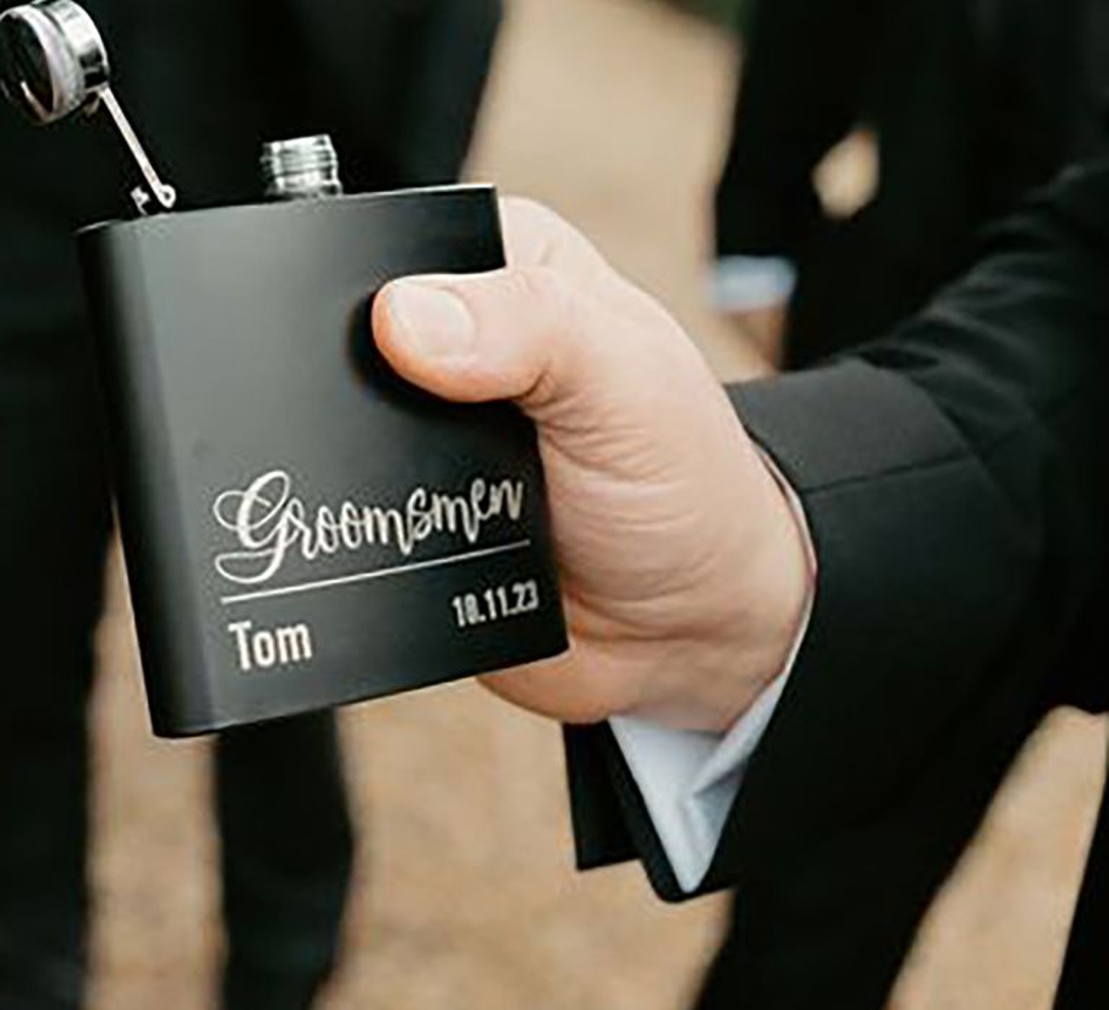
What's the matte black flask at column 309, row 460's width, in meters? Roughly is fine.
0.10 meters
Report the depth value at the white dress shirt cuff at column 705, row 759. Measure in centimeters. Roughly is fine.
95 centimeters
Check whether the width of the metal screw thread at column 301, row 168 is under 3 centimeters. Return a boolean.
true
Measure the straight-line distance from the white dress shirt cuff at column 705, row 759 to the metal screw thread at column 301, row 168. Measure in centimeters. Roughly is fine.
22 centimeters
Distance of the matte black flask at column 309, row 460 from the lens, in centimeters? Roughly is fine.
79 centimeters
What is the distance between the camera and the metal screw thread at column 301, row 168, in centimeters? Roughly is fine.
79 centimeters
